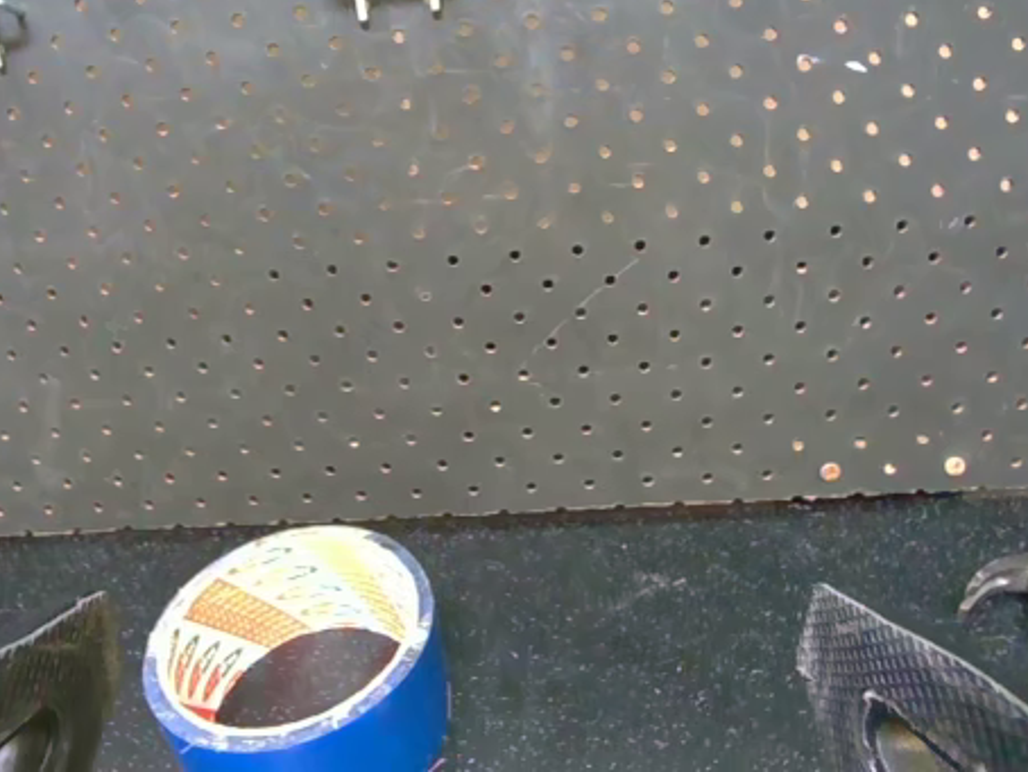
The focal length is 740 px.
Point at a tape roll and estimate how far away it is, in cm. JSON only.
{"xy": [295, 650], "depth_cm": 28.6}
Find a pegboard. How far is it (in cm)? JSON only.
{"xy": [682, 229], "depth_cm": 29.9}
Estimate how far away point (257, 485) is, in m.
0.34
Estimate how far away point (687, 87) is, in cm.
28.5
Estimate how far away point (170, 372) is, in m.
0.33
